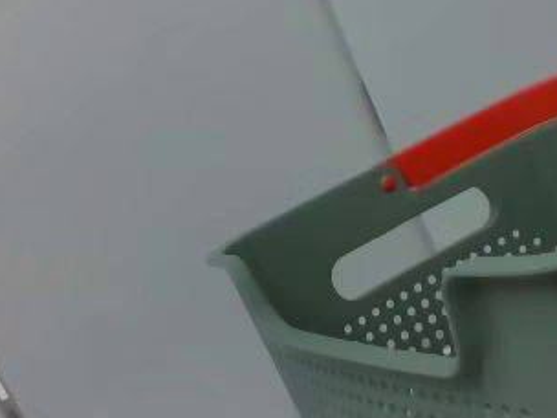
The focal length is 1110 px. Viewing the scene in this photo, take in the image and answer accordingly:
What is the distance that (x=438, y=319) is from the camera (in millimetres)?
639

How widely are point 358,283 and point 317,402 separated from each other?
0.398 m

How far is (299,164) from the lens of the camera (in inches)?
34.73

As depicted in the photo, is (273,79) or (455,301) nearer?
(455,301)

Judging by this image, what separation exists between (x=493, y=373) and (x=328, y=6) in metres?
0.596

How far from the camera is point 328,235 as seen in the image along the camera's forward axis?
0.619 m

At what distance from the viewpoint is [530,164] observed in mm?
652

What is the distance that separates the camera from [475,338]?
0.333 meters

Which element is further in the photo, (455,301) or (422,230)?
(422,230)

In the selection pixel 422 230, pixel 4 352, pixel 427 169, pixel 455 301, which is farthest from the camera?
pixel 422 230

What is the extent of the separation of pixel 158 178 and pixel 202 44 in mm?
109

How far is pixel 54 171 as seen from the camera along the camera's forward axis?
0.817m

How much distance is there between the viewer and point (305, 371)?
1.620 ft

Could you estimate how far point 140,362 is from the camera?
0.832 meters

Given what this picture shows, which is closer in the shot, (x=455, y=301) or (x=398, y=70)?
(x=455, y=301)

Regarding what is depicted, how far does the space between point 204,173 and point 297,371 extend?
372 mm

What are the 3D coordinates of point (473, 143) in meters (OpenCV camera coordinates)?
(0.116, -0.039, 0.653)

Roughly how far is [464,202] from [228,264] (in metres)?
0.376

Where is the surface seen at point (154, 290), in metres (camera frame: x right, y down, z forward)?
(-0.092, 0.061, 0.838)

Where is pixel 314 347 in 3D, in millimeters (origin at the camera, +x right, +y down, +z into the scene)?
(15, 57, 456)

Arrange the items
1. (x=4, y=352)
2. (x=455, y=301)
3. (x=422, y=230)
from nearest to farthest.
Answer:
1. (x=455, y=301)
2. (x=4, y=352)
3. (x=422, y=230)

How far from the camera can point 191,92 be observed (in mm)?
854

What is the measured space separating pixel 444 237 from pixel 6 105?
358 mm
